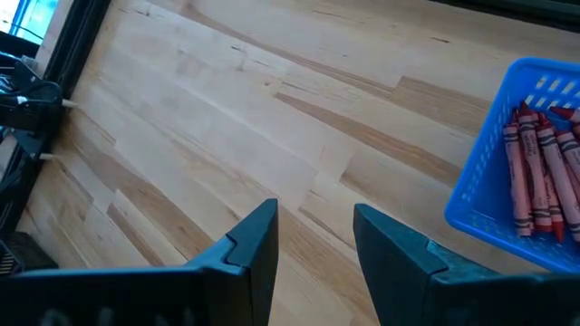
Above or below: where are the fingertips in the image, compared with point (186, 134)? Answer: below
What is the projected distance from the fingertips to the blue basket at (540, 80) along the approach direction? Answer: 9.7 centimetres
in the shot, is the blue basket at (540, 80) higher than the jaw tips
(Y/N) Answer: Y
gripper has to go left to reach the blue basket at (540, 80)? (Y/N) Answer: N
